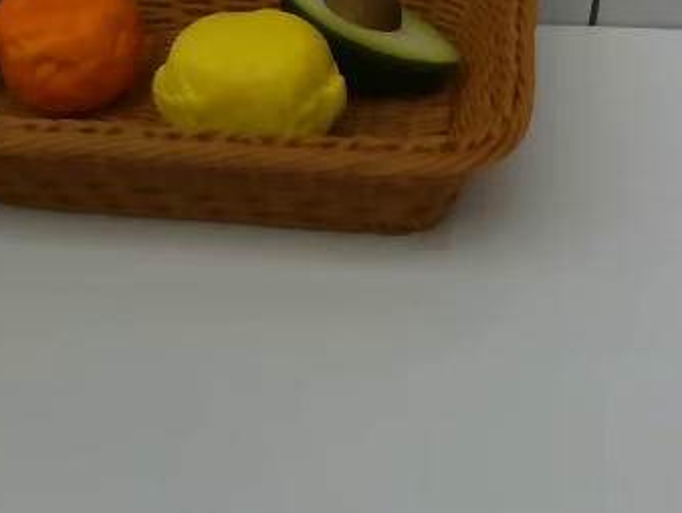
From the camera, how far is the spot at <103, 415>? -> 481 millimeters.
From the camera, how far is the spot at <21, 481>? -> 456 millimeters.
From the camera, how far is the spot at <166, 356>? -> 504 millimeters.
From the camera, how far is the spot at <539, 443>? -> 470 millimeters.
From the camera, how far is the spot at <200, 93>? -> 539 millimeters.
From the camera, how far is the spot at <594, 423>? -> 477 millimeters.
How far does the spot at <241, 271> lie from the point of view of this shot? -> 544 millimeters.
